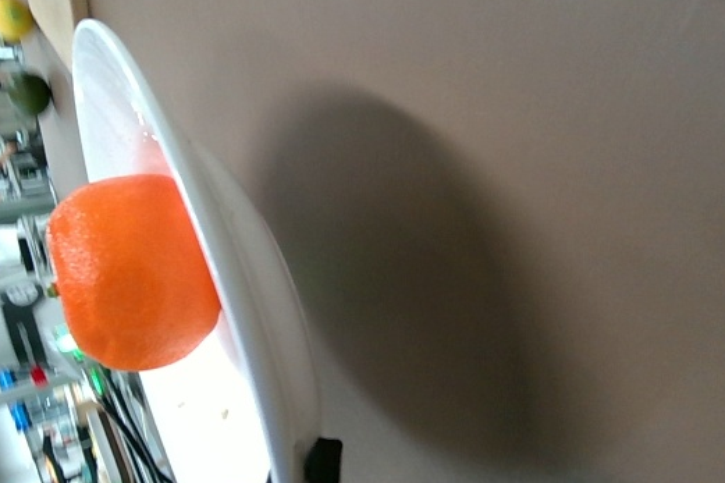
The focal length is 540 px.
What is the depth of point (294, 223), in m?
0.24
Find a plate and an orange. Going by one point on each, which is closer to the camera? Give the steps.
Plate: pixel (123, 121), depth ≈ 21.4 cm
Orange: pixel (138, 294), depth ≈ 17.6 cm
Compare the depths: 17.6 < 21.4
Answer: orange
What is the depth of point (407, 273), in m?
0.18
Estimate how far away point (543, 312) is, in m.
0.14
